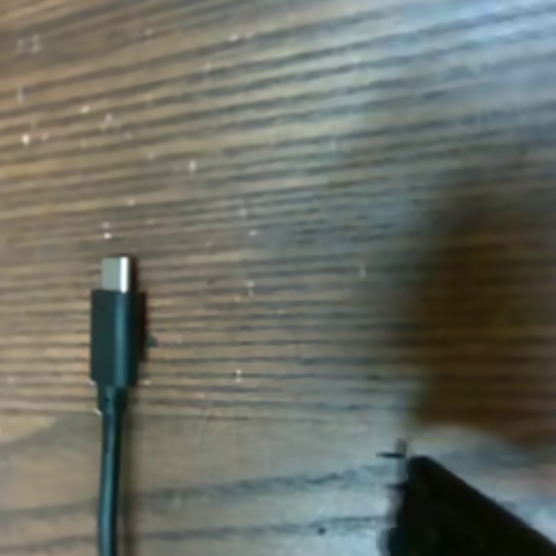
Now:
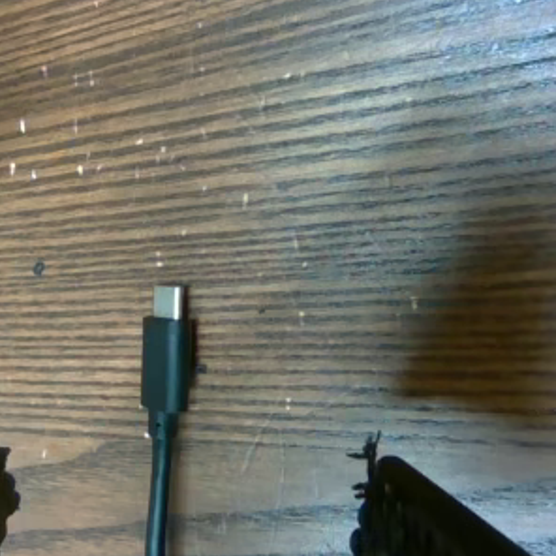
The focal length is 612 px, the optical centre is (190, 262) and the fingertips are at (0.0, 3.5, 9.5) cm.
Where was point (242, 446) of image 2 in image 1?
[193, 419]
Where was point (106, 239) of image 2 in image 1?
[53, 211]
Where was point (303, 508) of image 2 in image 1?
[256, 480]
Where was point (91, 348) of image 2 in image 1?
[41, 324]
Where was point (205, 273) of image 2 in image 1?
[154, 244]
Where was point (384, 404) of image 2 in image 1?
[334, 374]
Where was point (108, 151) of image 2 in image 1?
[53, 119]
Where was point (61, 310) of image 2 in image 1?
[10, 286]
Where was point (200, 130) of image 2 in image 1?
[145, 96]
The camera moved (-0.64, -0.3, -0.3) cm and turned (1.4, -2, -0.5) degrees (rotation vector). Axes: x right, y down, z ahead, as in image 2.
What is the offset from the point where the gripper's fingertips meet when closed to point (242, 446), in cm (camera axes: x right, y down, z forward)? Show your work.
Match in image 1: (193, 419)
Lens distortion: small
Without the rotation = (193, 419) rotated by (-1.4, 2, 0.5) degrees = (213, 435)
Disparity in x = 213 - 242 = -29 px
Pixels from centre = 213 - 190 = 23 px
Depth = (focal length · move right - pixels from centre · move ahead) / disparity = (612 · (-0.64) - 23 · (-0.3)) / (-29) = (-391.68 - (-6.9)) / (-29) = -384.78 / (-29) = 13.3 cm
Right of the camera = (x - centre x) · depth / focal length = (242 - 190) · 13.3 / 612 = 1.1 cm
Down from the camera = (y - centre y) · depth / focal length = (446 - 262) · 13.3 / 612 = 4.0 cm
Offset = (right, down, depth) - fingertips = (1.1, 4.0, 13.3) - (0.0, 3.5, 9.5) = (1.1, 0.5, 3.8) cm
If I closed now, would that point be between the fingertips? no
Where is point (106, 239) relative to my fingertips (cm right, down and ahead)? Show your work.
Match in image 1: (53, 211)
Lens distortion: small
Without the rotation = (53, 211) rotated by (-1.4, 2, 0.5) degrees = (76, 225)
Disparity in x = 76 - 106 = -30 px
Pixels from centre = 76 - 190 = -114 px
Depth = (focal length · move right - pixels from centre · move ahead) / disparity = (612 · (-0.64) - (-114) · (-0.3)) / (-30) = (-391.68 - 34.2) / (-30) = -425.88 / (-30) = 14.2 cm
Right of the camera = (x - centre x) · depth / focal length = (106 - 190) · 14.2 / 612 = -1.9 cm
Down from the camera = (y - centre y) · depth / focal length = (239 - 262) · 14.2 / 612 = -0.5 cm
Offset = (right, down, depth) - fingertips = (-1.9, -0.5, 14.2) - (0.0, 3.5, 9.5) = (-1.9, -4.0, 4.7) cm
If I closed now, would that point be between the fingertips? no
